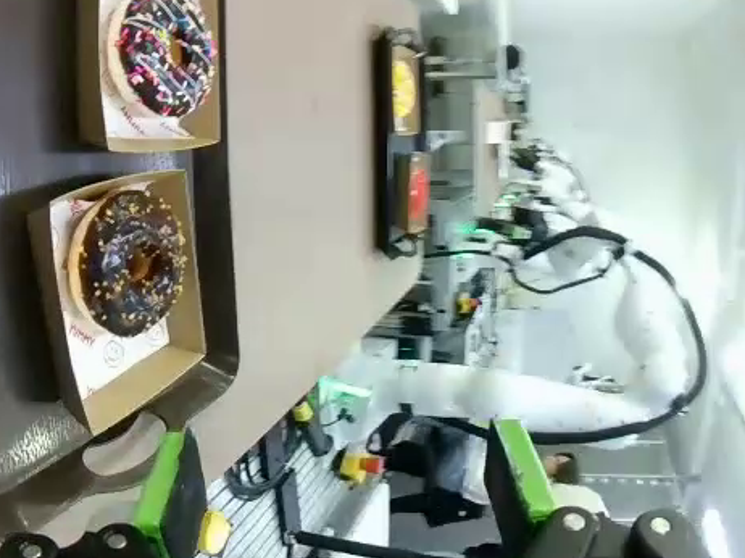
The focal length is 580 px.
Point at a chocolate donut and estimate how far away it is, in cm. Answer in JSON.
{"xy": [126, 262], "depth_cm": 35.1}
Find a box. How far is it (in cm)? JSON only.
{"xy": [108, 374], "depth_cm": 37.5}
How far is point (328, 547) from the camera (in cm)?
84.9
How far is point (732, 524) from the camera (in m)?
3.016
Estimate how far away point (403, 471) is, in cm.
353.7
